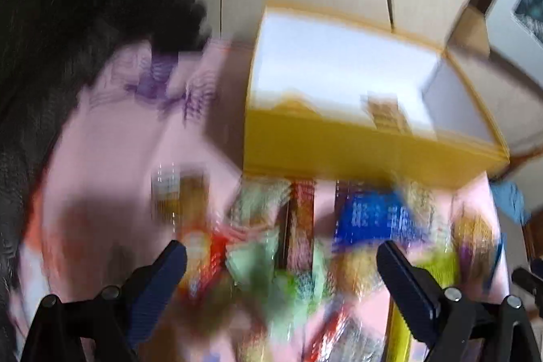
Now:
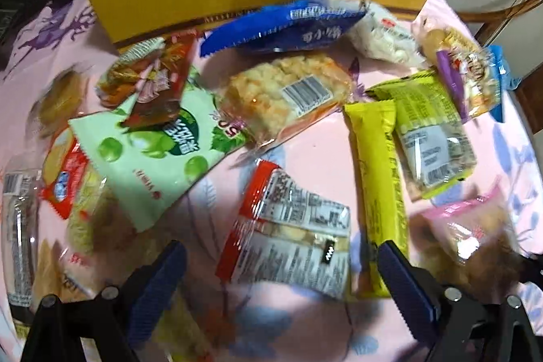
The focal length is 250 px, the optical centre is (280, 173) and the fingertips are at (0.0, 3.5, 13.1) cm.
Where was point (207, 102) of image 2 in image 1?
[320, 261]
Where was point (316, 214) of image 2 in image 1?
[368, 343]
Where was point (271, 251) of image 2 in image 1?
[340, 357]
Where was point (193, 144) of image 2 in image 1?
[311, 293]
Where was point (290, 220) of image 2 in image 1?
[354, 344]
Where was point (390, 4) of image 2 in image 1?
[443, 183]
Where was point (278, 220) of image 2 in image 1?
[348, 342]
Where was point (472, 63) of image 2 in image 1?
[481, 247]
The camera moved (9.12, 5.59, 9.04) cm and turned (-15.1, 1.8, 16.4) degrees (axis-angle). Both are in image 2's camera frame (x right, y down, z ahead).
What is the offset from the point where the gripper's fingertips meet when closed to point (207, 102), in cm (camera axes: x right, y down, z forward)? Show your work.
Match in image 1: (320, 261)
Lens distortion: too large to triangulate
Depth ≈ 15.2 cm
Right of the camera ≈ -4.7 cm
Down from the camera ≈ -4.6 cm
Offset = (right, down, depth) − fingertips = (-4.7, -4.6, 15.2) − (0.0, 3.5, 13.1) = (-4.7, -8.1, 2.1) cm
Between the fingers? no
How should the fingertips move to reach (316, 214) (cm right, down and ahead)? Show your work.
Match in image 1: (368, 343)
Lens distortion: too large to triangulate
Depth ≈ 12.2 cm
Right of the camera = (x − centre x) × depth / focal length = (316 − 280) × 12.2 / 250 = 1.8 cm
Down from the camera = (y − centre y) × depth / focal length = (214 − 173) × 12.2 / 250 = 2.0 cm
Offset = (right, down, depth) − fingertips = (1.8, 2.0, 12.2) − (0.0, 3.5, 13.1) = (1.8, -1.5, -0.9) cm
Between the fingers? maybe
